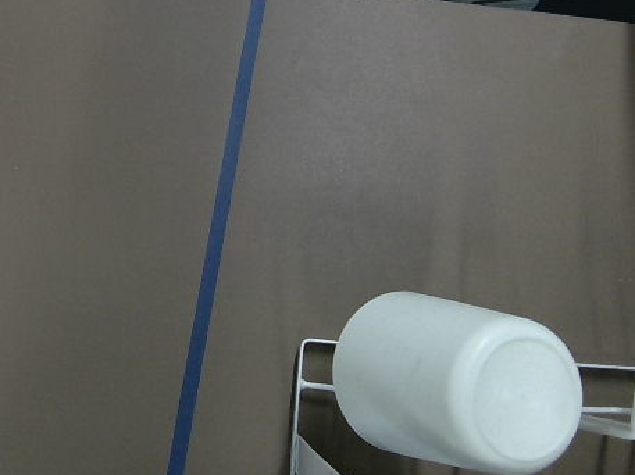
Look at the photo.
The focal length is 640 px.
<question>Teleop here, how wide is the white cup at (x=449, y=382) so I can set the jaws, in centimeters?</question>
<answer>6.1 centimeters</answer>
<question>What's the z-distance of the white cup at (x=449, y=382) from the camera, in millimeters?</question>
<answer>233 millimeters</answer>
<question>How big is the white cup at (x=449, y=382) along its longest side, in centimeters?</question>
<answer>9.7 centimeters</answer>
